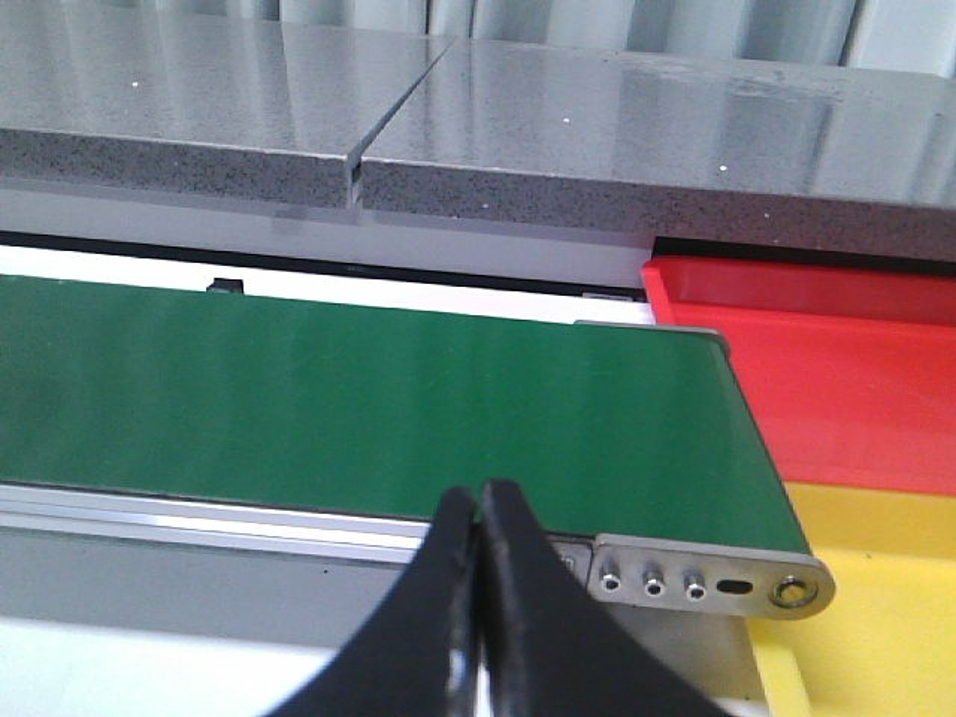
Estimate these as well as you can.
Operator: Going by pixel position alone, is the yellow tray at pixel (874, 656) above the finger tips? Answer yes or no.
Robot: No.
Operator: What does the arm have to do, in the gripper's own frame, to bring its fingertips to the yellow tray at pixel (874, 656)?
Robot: Right 6.1 in, down 5.9 in, forward 5.4 in.
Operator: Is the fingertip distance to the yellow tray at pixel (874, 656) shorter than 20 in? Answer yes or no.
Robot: Yes.
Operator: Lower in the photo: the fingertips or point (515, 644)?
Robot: Point (515, 644).
